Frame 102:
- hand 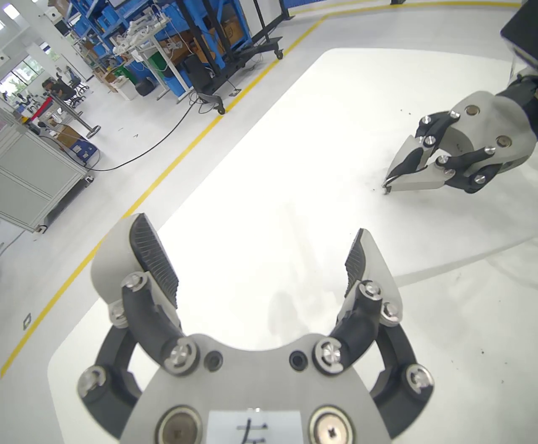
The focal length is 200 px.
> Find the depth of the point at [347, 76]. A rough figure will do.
0.4 m from the camera.
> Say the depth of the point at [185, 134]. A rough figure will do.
The depth is 2.1 m.
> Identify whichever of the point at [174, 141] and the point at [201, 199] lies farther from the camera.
That would be the point at [174, 141].
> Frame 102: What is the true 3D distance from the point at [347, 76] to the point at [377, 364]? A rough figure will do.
About 0.5 m.
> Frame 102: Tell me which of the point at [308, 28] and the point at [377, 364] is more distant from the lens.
I think the point at [308, 28].
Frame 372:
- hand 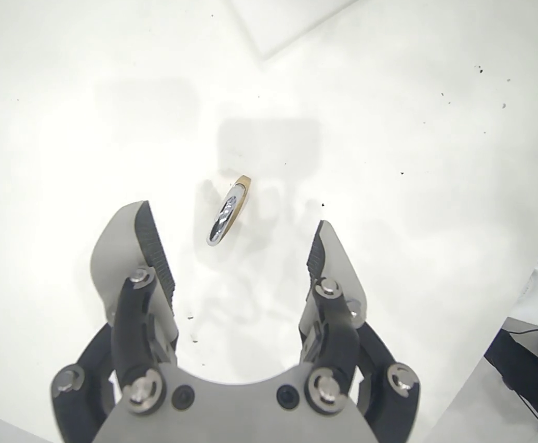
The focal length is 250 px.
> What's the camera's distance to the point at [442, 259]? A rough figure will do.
Close to 0.2 m.
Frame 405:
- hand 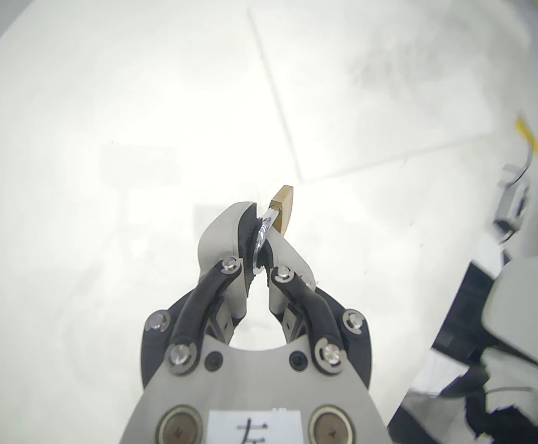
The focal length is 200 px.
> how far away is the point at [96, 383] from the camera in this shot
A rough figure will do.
Approximately 0.2 m.
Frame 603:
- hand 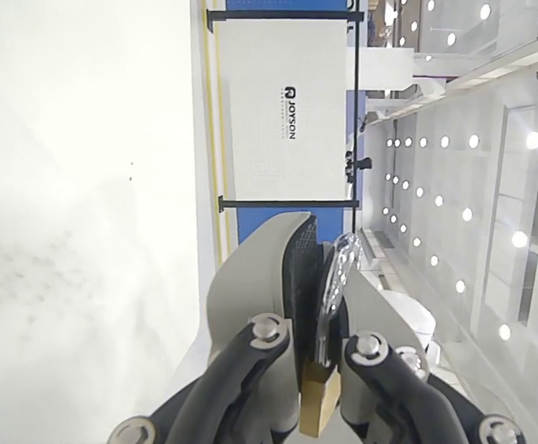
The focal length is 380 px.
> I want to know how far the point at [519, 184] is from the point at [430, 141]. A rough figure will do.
I'd say 3.4 m.
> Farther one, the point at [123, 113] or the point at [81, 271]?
I'd go with the point at [123, 113].
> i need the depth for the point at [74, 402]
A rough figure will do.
Somewhere near 0.3 m.
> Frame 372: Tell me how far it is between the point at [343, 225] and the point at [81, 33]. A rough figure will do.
About 0.2 m, straight-line.
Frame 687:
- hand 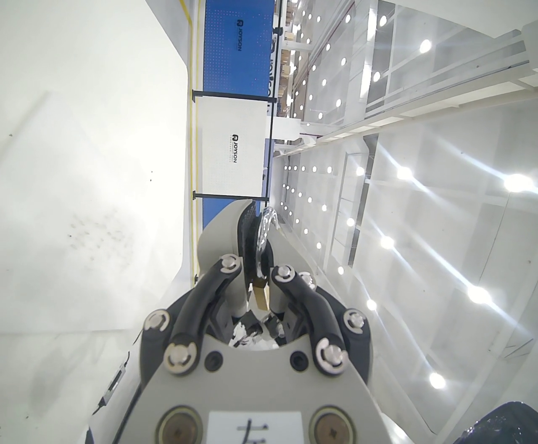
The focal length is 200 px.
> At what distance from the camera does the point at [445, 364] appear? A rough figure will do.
The point at [445, 364] sits about 6.0 m away.
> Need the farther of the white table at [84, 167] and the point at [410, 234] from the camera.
The point at [410, 234].
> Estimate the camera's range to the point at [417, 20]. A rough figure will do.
6.4 m.
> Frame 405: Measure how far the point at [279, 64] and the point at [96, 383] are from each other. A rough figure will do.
0.4 m
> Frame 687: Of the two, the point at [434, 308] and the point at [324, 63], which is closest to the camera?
the point at [434, 308]
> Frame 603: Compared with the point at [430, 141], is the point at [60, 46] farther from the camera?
no
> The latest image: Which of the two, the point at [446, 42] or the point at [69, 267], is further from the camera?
the point at [446, 42]
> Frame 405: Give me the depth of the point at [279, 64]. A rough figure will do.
The point at [279, 64] sits about 0.2 m away.
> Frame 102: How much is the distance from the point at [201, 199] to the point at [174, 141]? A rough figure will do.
Somewhere around 2.1 m.
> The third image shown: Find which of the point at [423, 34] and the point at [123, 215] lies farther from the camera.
My answer is the point at [423, 34].
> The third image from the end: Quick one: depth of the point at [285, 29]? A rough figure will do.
Its depth is about 0.2 m.
